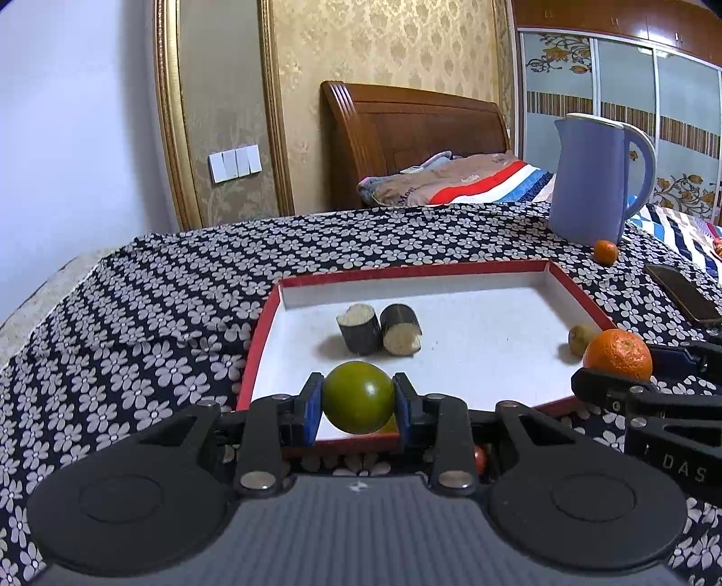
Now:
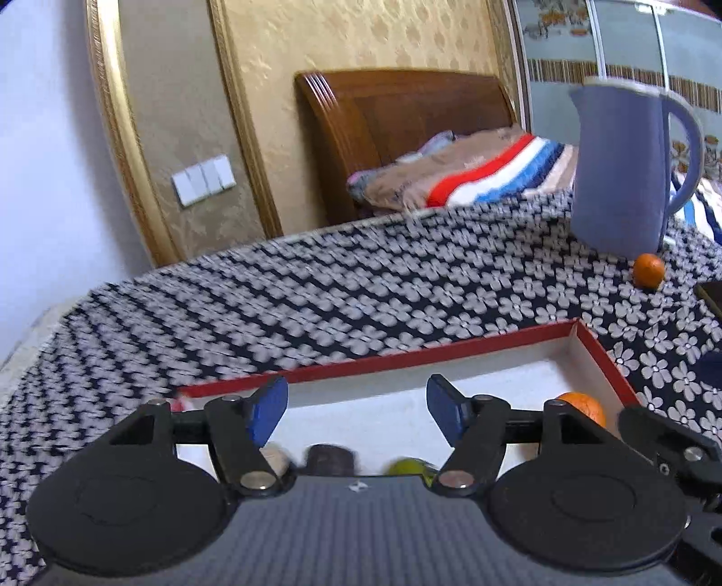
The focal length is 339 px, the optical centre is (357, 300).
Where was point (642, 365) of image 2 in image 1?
[596, 298]
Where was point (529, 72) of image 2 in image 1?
[528, 104]
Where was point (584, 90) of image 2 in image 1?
[566, 120]
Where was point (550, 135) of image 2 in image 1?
[539, 163]
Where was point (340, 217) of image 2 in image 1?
hidden
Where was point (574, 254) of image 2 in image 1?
[549, 240]
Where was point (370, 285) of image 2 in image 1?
[400, 244]
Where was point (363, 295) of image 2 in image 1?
[396, 249]
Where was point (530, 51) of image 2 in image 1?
[531, 84]
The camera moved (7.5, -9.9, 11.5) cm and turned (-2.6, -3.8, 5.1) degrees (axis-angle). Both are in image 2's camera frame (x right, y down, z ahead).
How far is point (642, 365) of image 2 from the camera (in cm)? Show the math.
Match in image 1: (596, 298)
Lens distortion: too large to triangulate
Depth: about 20.5 cm
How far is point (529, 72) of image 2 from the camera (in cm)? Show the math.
Match in image 1: (528, 104)
Lens distortion: too large to triangulate
Depth: about 249.0 cm
